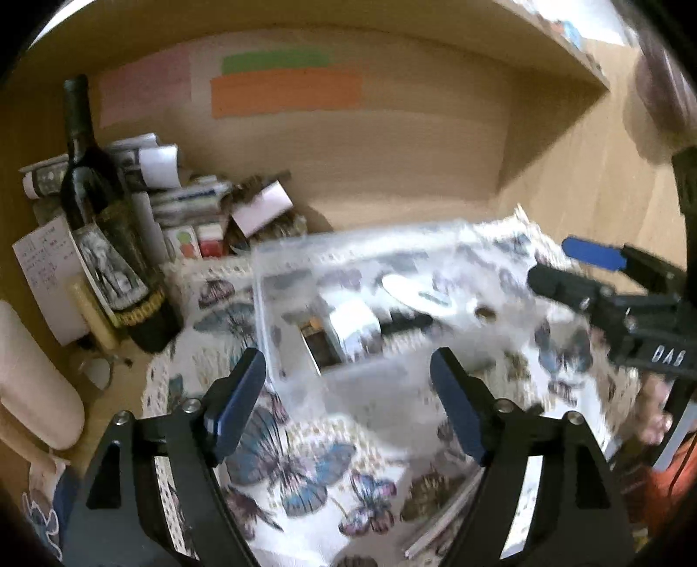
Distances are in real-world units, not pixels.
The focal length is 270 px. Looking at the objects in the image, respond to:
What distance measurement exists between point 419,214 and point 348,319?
31.0 centimetres

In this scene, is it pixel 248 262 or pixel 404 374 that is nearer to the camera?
pixel 404 374

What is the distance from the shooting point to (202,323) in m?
0.247

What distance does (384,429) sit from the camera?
18.3 centimetres

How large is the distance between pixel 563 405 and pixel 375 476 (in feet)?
0.650

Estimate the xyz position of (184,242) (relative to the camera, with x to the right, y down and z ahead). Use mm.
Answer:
(-180, -43, 251)

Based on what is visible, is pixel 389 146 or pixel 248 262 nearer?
pixel 248 262

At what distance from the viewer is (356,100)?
1.037ft

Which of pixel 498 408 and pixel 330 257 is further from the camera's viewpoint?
pixel 330 257

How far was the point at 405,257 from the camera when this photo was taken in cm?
37.2

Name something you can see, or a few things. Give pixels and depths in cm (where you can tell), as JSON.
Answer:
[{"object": "clear box", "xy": [279, 314]}, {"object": "black bottle", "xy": [321, 347], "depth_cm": 23.2}]

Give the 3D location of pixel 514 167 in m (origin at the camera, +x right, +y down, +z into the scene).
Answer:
(0.327, -0.224, 0.416)

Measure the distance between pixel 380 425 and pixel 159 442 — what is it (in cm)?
16.8

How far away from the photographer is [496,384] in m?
0.211

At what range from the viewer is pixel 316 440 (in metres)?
0.174

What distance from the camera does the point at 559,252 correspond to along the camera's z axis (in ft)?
1.154

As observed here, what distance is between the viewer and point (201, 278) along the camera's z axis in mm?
281

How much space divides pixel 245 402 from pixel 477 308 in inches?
8.89
